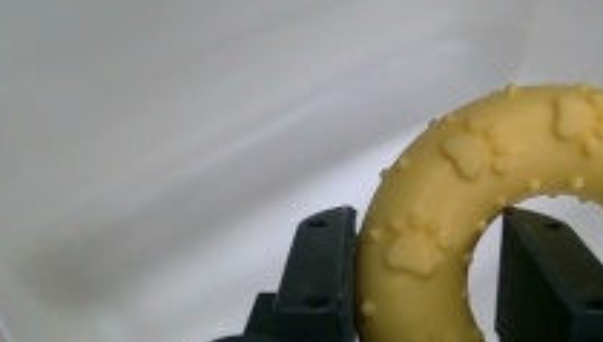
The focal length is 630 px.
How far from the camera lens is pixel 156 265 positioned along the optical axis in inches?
10.48

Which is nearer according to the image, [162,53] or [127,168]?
[162,53]

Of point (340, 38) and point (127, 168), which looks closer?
point (127, 168)

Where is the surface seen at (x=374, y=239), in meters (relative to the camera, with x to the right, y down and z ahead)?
(0.011, 0.010, 0.091)

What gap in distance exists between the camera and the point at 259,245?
0.905ft

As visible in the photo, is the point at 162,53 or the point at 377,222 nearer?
the point at 377,222

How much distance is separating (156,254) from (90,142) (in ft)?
0.191

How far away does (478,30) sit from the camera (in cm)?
31.1

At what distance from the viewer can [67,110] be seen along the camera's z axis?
0.212 meters

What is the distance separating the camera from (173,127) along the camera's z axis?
26.1 cm

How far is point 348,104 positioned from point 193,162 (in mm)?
79

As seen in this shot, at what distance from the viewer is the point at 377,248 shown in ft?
0.297

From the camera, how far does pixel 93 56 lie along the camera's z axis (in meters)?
0.201

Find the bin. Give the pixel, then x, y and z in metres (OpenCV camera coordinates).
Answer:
(47, 96), at (-0.076, -0.022, 0.201)

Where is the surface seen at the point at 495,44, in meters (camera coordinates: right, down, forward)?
(0.098, -0.064, 0.313)

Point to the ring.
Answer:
(561, 168)

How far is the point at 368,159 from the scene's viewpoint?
0.298 meters

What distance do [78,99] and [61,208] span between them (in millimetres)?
57
